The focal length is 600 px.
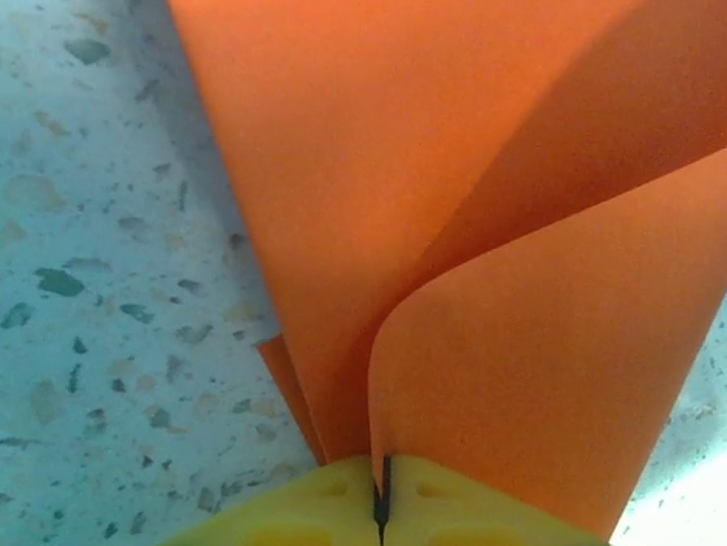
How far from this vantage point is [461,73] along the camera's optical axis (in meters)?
0.085

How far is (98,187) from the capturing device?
0.230 ft

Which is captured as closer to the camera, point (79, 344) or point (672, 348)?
point (79, 344)

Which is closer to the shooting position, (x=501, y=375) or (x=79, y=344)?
(x=79, y=344)

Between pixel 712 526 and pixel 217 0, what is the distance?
5.80 inches

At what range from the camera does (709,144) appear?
10.4cm

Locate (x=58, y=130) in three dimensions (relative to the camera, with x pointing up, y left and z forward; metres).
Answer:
(0.016, 0.034, 0.067)

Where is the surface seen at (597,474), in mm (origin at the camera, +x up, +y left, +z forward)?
(-37, -43, 109)

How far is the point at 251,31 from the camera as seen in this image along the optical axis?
0.237 feet

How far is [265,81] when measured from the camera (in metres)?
0.074

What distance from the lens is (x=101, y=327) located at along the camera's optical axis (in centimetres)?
7.4

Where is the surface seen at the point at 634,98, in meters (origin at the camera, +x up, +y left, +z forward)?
(0.029, -0.045, 0.098)

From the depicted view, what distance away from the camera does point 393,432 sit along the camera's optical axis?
91 mm

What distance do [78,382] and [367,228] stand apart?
42 mm

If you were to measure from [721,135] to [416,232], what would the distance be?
6.1cm

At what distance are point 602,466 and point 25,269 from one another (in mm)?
98

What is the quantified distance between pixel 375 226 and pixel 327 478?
35 mm

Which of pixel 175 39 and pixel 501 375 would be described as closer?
pixel 175 39

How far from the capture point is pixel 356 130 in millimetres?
80

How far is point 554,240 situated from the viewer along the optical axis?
95mm
